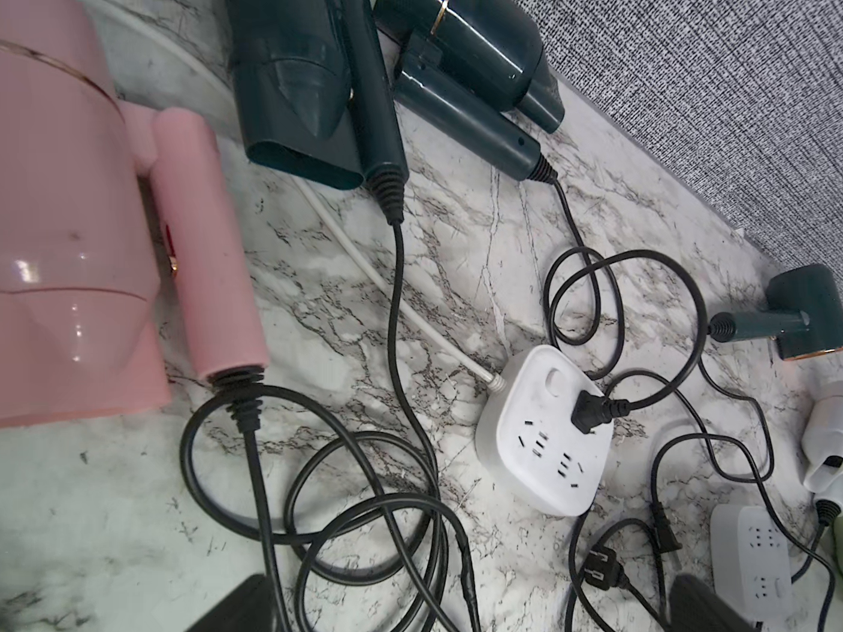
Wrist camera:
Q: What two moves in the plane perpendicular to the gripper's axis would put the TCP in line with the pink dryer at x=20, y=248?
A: Left: 5.8in, up: 2.4in
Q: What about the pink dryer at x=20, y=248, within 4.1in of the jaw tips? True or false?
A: False
